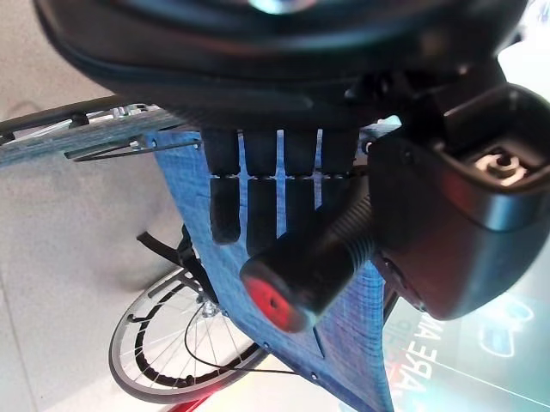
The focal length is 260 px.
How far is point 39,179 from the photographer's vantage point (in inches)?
24.76

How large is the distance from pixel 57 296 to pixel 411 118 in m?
0.954

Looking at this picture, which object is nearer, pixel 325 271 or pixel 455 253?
pixel 455 253

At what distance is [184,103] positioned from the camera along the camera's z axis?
0.198 feet

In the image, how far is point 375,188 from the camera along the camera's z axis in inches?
3.11

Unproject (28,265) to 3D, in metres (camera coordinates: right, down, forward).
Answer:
(-0.651, 0.128, 0.651)

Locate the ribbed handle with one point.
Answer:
(302, 267)

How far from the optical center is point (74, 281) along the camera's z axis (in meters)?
0.725

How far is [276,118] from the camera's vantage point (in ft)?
0.229

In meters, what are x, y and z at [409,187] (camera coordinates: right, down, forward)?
(0.031, -0.007, 0.066)

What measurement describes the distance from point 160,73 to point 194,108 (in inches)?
0.47

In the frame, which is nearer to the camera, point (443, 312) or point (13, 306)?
point (443, 312)

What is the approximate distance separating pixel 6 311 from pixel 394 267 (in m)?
0.942

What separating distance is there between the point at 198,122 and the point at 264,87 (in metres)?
0.026

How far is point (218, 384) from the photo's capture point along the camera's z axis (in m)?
0.613

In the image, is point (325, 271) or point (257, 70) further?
point (325, 271)

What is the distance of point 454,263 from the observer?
6.6 centimetres

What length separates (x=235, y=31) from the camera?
0.045 metres
